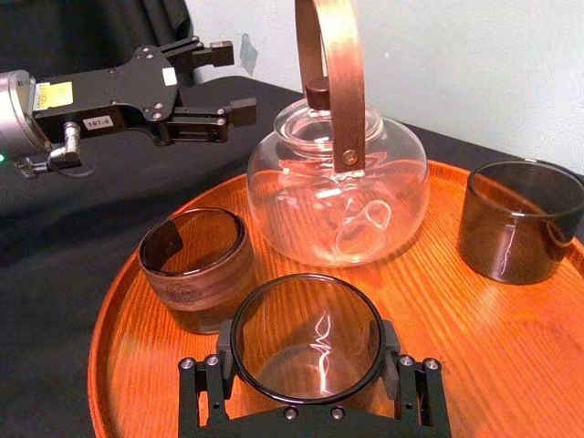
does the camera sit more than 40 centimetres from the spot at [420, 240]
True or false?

False

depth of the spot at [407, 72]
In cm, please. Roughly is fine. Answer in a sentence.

The camera is separated from the spot at [407, 72] by 44 centimetres.

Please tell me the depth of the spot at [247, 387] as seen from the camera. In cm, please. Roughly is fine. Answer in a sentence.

Looking through the camera, the spot at [247, 387] is about 15 centimetres away.

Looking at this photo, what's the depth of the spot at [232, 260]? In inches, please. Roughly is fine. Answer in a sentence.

The range from the camera to the spot at [232, 260] is 9 inches.

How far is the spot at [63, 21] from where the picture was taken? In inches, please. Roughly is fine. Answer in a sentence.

Along the camera's viewing axis, the spot at [63, 21] is 30 inches out.

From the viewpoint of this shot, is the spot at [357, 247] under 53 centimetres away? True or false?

True

